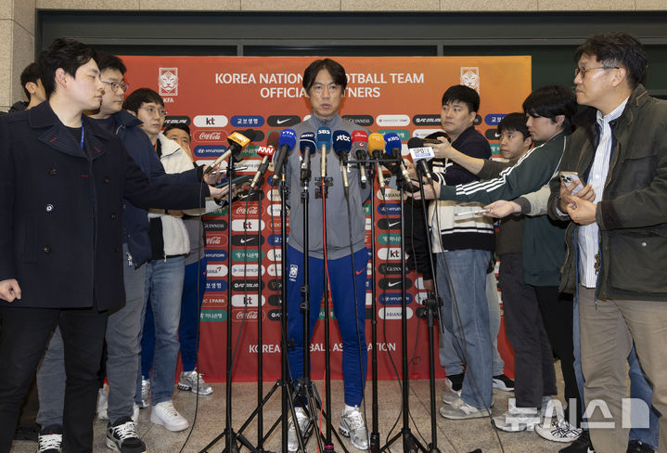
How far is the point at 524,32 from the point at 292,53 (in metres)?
2.37

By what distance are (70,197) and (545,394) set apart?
284cm

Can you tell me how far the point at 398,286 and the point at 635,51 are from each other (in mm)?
2562

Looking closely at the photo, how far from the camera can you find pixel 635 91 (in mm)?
2053

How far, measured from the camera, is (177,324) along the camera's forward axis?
10.4 ft

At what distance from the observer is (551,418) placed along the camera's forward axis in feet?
9.75

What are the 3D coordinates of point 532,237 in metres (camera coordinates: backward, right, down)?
(-2.81, 1.09, 0.06)

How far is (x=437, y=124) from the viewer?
425cm

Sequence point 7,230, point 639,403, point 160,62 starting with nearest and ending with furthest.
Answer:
point 7,230
point 639,403
point 160,62

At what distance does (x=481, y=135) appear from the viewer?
10.4ft

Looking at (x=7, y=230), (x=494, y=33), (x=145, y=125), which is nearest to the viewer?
(x=7, y=230)

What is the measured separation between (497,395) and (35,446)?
9.48 feet

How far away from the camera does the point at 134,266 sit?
268 centimetres

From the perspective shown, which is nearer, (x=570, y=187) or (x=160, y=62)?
(x=570, y=187)

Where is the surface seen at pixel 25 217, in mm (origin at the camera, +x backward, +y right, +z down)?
(-2006, -1209, -35)

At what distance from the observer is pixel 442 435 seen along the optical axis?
2871mm

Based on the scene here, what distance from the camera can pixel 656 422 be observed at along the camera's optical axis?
244cm

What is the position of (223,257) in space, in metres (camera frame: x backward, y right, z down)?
(-4.16, -0.90, 0.25)

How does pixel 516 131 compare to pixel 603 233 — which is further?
pixel 516 131

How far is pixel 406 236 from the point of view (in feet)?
11.9

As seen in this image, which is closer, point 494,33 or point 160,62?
point 160,62

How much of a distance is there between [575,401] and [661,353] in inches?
34.9

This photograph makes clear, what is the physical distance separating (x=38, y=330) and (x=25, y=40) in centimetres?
392
